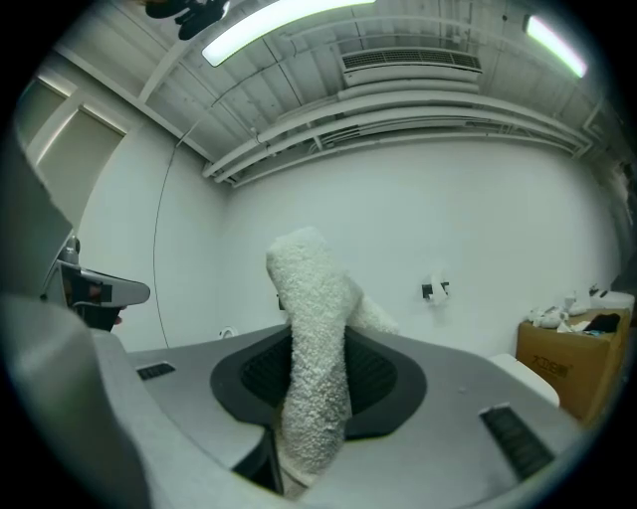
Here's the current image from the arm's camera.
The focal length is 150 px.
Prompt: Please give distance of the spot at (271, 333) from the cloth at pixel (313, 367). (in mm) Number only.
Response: 33

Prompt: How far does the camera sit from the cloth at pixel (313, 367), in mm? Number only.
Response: 77

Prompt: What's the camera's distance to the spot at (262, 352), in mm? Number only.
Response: 61

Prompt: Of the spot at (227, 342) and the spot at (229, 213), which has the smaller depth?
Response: spot at (227, 342)

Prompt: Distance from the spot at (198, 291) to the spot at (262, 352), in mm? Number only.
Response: 2049

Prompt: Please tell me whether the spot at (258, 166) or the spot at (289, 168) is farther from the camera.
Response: spot at (258, 166)

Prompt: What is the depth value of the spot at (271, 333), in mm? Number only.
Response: 83

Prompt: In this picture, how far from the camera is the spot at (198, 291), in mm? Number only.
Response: 1487

